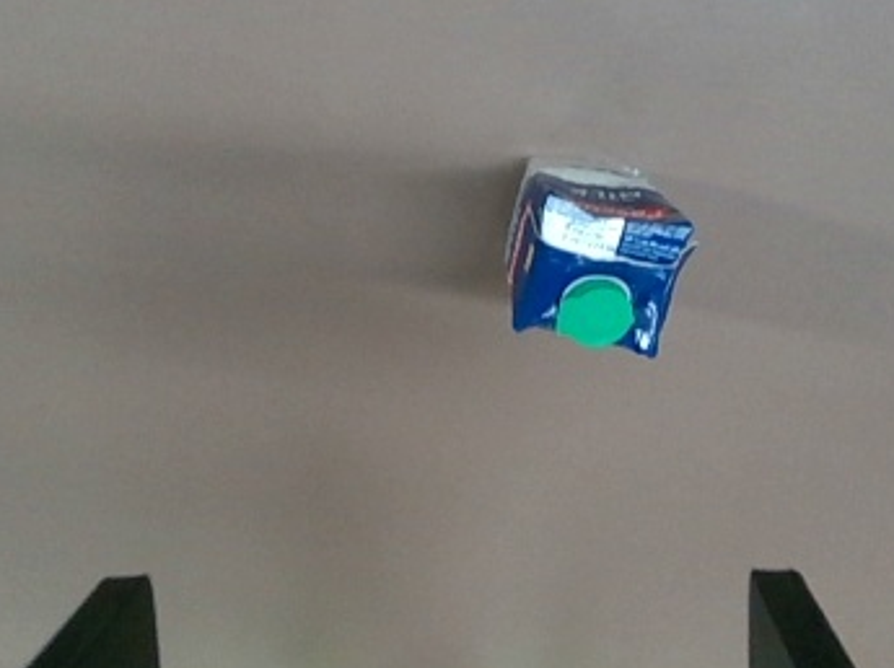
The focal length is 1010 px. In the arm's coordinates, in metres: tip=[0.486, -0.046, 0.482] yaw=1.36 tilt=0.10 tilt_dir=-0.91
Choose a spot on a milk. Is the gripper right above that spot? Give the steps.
Milk: pixel (592, 270)
Where the gripper would land: (533, 225)
Error right in the image ≈ 0.027 m
Error up in the image ≈ -0.017 m
Image right, in the arm's axes = (cos(yaw), sin(yaw)) = (cos(1.36), sin(1.36)) = (0.209, 0.978)
Image up, in the arm's axes = (-sin(yaw), cos(yaw)) = (-0.978, 0.209)
Move = error right × image right + error up × image up = 0.027 × (0.209, 0.978) + (-0.017) × (-0.978, 0.209) = (0.022, 0.023) m
Target = tip + move = (0.486, -0.046) + (0.022, 0.023) = (0.508, -0.023) m
Distance to move = √(0.022² + 0.023²) = 0.032 m
Lined up (within 0.02 m)? 0.032 ≥ 0.02, so no
